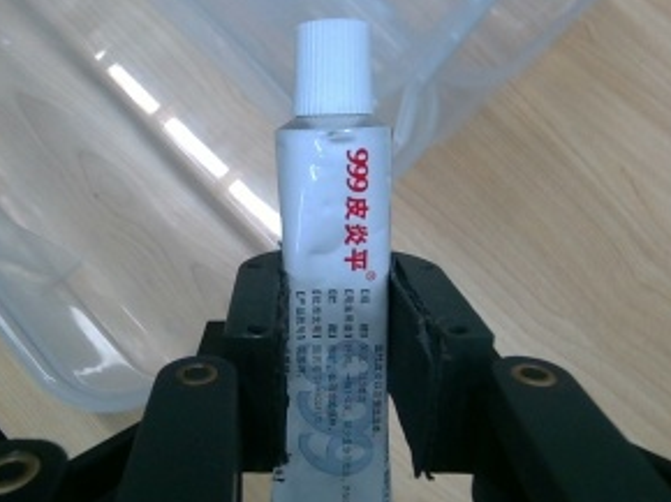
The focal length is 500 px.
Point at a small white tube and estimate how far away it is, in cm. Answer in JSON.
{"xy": [332, 498], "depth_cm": 9.8}
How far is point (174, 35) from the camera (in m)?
0.31
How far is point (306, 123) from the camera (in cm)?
9.4
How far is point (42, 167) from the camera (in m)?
0.29
